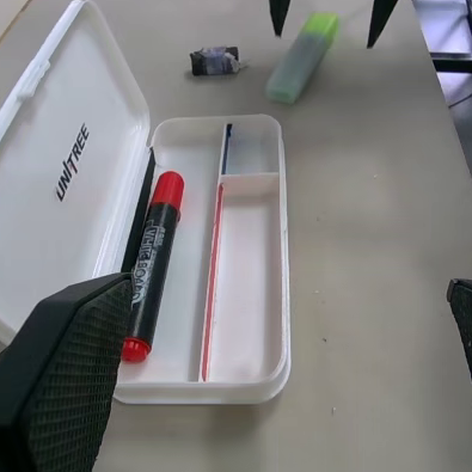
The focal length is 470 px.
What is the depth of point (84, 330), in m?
0.08
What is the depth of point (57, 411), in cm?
6.6
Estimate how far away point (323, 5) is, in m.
0.42
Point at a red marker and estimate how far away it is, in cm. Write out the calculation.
Location: (148, 276)
Edge pixels: (135, 264), (166, 270)
Size in pixels = √((166 - 135)² + (270 - 264)²) = 32 px
Real size ≈ 1.5 cm
Depth = focal length × real size / size in pixels = 470 × 1.5 / 32 = 22.0 cm
